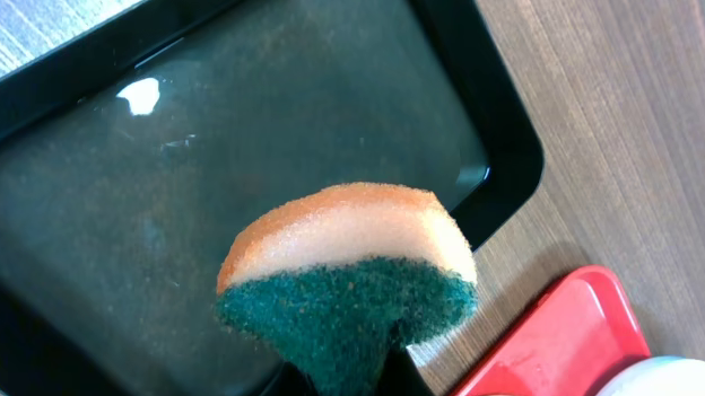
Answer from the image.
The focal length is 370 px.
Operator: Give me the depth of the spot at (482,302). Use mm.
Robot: Somewhere near 271 millimetres.
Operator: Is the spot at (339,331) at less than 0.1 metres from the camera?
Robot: yep
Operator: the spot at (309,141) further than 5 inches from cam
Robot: yep
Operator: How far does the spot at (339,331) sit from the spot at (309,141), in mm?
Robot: ~154 millimetres
